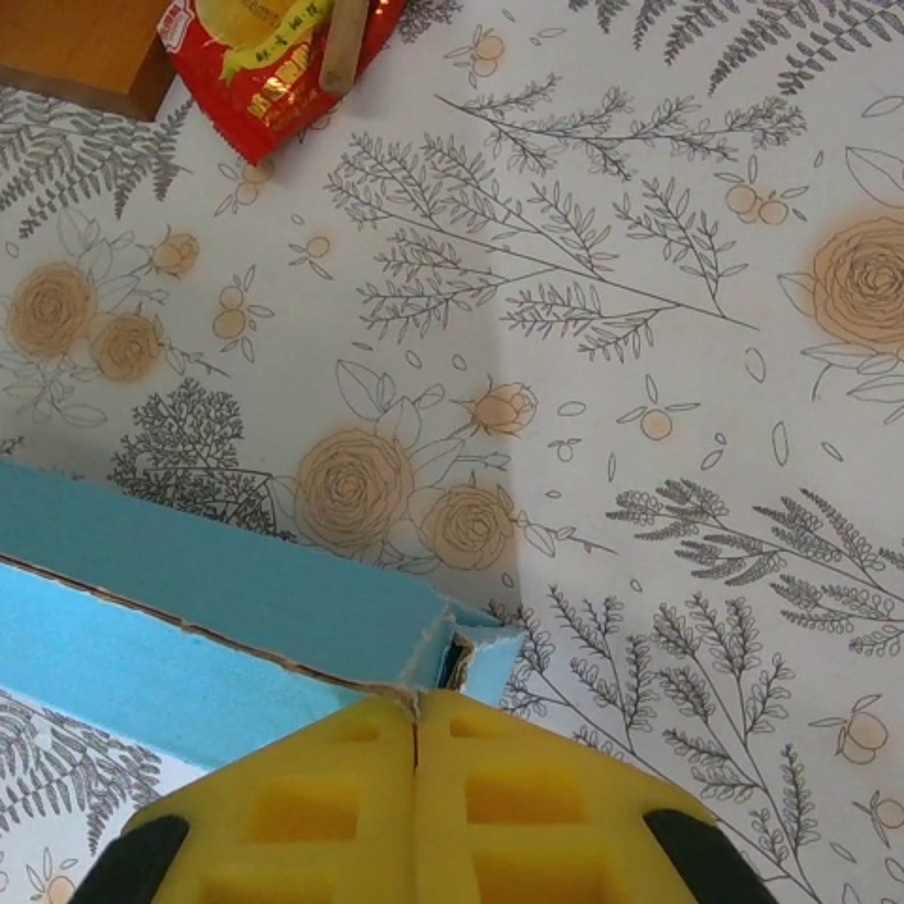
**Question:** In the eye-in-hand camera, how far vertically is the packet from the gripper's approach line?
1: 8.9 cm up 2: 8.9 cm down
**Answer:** 1

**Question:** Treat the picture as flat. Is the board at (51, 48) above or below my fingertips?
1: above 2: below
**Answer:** 1

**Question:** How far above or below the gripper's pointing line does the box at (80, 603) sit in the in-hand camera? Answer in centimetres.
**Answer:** 1.0 cm up

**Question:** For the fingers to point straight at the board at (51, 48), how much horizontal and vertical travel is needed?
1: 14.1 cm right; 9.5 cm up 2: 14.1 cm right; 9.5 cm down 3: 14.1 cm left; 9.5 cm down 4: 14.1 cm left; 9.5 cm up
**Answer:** 4

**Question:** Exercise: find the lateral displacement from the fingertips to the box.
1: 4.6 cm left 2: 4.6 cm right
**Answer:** 1

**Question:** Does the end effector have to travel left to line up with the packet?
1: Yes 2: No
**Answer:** 1

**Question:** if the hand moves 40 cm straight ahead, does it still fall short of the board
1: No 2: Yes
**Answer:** 1

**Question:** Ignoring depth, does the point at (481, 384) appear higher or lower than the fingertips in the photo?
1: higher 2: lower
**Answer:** 1

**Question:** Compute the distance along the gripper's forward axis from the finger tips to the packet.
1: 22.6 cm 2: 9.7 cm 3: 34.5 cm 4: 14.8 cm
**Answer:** 1

